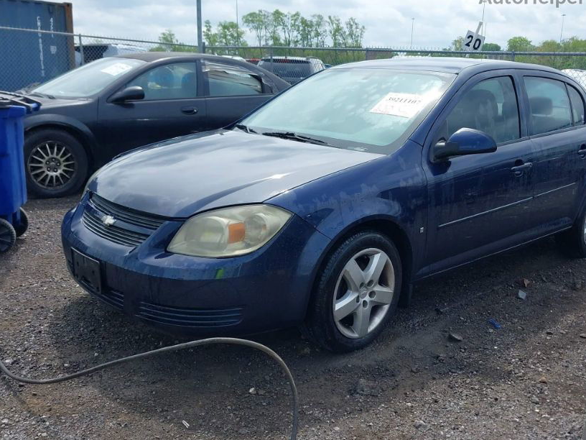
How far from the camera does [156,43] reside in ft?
42.2

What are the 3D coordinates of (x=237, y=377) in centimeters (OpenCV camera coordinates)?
(-29, 82, 347)

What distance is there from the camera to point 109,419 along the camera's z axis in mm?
3092

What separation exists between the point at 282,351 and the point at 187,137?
5.58ft

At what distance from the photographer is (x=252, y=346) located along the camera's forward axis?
3.31m

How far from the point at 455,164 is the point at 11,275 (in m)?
3.26

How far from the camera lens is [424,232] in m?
3.95

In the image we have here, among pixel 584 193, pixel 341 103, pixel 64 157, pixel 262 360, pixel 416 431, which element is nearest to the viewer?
pixel 416 431

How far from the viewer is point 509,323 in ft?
14.1

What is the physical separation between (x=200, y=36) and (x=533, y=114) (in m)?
8.19

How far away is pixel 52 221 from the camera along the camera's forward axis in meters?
6.34

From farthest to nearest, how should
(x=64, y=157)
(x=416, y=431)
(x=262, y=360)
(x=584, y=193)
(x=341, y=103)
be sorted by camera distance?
(x=64, y=157) → (x=584, y=193) → (x=341, y=103) → (x=262, y=360) → (x=416, y=431)

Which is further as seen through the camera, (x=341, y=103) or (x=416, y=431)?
(x=341, y=103)

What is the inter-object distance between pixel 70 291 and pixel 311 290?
2.01 meters

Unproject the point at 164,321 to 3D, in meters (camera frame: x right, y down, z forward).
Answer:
(-0.64, 0.50, 3.31)

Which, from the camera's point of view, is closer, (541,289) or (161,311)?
(161,311)

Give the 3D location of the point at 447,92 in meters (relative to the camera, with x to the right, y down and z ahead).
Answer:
(0.99, -0.81, 4.20)

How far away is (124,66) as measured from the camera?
782 centimetres

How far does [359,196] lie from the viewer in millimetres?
3571

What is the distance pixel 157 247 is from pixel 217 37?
49772 mm

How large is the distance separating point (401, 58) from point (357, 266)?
2.10 metres

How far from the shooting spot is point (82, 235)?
147 inches

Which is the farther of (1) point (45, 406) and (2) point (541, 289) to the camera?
(2) point (541, 289)
